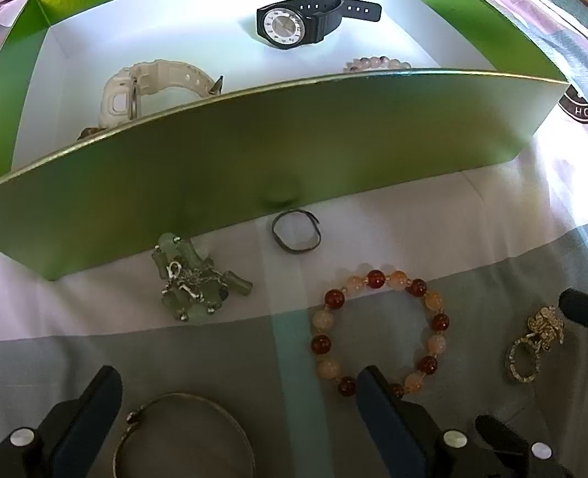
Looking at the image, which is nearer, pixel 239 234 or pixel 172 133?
pixel 172 133

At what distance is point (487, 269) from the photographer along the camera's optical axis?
5.83 inches

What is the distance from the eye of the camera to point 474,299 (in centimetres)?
14.1

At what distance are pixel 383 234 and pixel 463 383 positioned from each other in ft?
0.25

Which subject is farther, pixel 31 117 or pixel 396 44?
pixel 396 44

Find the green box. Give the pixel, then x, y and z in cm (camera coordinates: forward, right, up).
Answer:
(237,160), at (10.7, -1.8, 2.6)

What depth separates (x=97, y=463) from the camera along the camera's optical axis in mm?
97

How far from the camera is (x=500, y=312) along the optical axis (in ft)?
0.46

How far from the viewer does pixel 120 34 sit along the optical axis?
20.8 centimetres

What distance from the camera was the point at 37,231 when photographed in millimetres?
95

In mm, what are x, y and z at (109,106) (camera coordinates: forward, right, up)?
(127, -79, 62)

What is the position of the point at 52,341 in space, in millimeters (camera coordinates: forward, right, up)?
(117, -105, -43)

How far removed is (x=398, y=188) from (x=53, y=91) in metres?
0.22

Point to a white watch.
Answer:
(139, 91)

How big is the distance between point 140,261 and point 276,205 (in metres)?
0.06

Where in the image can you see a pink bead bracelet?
[376,63]

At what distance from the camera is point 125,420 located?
10.7cm

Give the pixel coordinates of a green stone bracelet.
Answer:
(195, 286)

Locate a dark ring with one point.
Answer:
(282,242)

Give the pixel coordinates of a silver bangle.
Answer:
(185,470)

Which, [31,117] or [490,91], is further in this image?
[31,117]

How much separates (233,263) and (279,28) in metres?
0.16

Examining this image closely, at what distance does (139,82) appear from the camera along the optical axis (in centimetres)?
14.8
